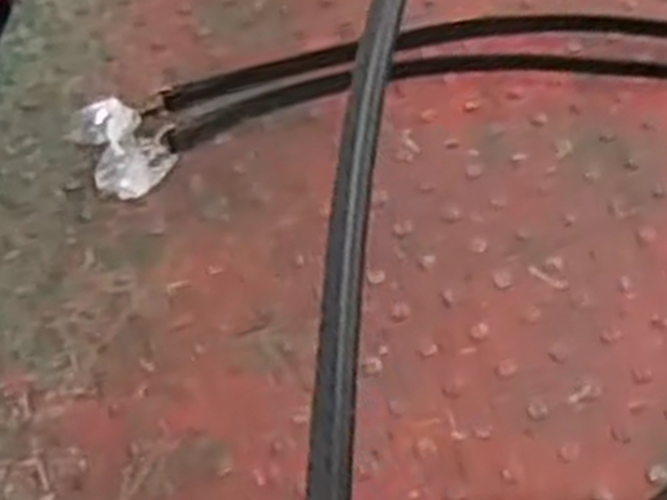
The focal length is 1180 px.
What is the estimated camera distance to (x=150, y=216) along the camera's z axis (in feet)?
2.441

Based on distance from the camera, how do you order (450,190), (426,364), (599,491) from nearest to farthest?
(599,491) → (426,364) → (450,190)

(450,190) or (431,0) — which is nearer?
(450,190)

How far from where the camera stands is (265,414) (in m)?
0.645

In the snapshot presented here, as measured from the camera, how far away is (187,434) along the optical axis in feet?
2.110

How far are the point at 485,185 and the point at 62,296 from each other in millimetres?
259

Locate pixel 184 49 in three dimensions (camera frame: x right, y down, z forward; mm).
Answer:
(-104, -141, 842)

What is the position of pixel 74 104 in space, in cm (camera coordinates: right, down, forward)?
(-17.4, -10.0, 82.5)

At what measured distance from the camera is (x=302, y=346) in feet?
2.202

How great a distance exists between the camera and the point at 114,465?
63.7 cm

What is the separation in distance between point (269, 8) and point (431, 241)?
0.844 feet

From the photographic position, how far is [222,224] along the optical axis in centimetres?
73.4

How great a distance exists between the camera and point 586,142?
0.754 meters

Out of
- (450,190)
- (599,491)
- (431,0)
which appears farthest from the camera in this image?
(431,0)

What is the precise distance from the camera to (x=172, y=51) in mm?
843

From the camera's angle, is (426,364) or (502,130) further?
(502,130)

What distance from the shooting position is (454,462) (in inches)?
24.10

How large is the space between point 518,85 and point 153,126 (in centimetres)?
24.5

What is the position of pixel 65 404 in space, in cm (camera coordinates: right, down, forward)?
(-14.1, 8.2, 66.4)

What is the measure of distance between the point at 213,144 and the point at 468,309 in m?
0.210

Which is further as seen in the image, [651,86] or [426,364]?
[651,86]

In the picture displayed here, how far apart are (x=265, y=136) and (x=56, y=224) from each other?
0.453 ft

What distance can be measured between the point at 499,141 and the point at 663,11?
18.6 cm
